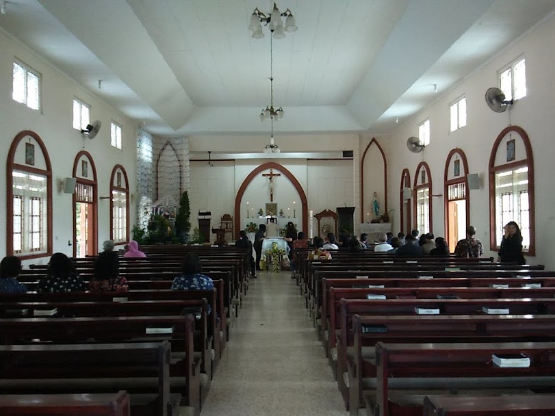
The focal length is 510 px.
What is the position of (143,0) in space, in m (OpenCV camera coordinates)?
(-2.19, -3.39, 8.35)

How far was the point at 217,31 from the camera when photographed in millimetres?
9789

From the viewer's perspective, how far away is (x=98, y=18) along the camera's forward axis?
26.1 feet

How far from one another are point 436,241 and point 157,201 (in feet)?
33.0

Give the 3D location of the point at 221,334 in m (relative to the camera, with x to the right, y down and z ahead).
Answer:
(-0.56, 1.26, 5.11)

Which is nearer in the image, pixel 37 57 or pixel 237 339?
pixel 237 339

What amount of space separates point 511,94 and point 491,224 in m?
2.44

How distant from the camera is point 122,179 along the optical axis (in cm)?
1415

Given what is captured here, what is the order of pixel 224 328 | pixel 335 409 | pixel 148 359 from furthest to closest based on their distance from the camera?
1. pixel 224 328
2. pixel 335 409
3. pixel 148 359

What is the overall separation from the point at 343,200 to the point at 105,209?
9.11m

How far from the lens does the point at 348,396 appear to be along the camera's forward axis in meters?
3.54

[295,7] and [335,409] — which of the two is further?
[295,7]

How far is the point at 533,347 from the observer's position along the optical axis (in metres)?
2.16

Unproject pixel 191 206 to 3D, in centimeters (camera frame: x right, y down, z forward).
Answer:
(-312, -4, 1851)

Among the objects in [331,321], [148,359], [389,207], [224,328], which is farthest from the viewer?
[389,207]

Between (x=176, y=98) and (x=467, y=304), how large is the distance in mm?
11774

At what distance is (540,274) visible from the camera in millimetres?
5976

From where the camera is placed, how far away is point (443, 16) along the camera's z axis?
797 centimetres

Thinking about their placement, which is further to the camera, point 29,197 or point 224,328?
point 29,197

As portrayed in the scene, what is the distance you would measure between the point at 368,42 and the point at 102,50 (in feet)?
17.1

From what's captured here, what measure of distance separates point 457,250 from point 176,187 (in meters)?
10.8

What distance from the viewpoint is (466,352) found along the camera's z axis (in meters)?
2.15

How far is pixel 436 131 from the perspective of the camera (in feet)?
43.0
